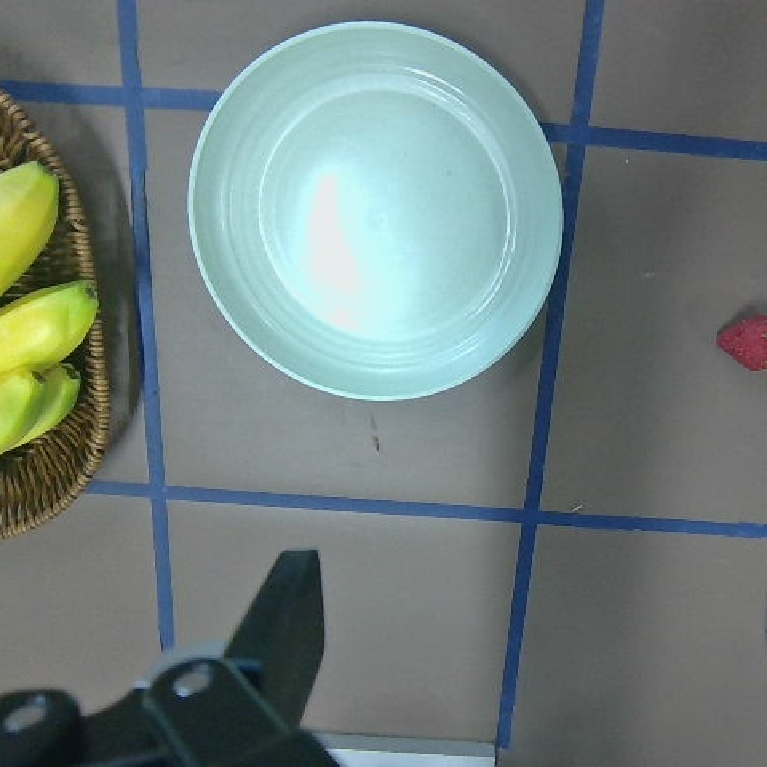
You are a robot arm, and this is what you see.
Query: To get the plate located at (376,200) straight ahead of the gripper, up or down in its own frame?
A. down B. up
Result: B
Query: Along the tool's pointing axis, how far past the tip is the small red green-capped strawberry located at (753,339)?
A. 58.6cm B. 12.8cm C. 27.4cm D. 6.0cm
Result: C
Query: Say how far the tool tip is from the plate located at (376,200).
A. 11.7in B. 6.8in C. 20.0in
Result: A
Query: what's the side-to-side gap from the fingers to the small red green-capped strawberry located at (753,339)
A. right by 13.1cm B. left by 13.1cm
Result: A
